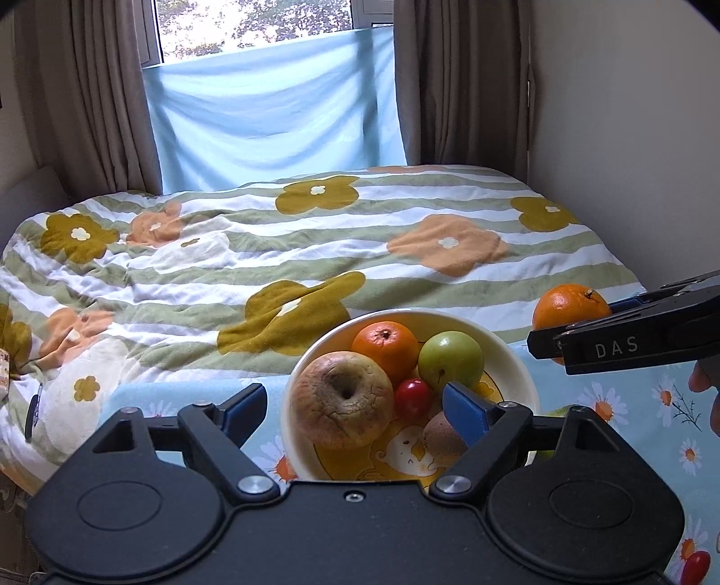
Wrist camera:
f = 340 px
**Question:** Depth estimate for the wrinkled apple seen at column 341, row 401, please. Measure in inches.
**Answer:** 8.5 in.

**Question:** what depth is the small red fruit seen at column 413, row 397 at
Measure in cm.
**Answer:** 24.7 cm.

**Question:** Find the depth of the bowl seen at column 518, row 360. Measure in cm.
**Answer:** 25.9 cm.

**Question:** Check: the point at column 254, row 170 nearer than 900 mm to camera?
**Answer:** No.

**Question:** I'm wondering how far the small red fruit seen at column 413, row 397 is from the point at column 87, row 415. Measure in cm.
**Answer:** 61.6 cm.

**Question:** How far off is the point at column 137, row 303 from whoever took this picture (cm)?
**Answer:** 73.6 cm.

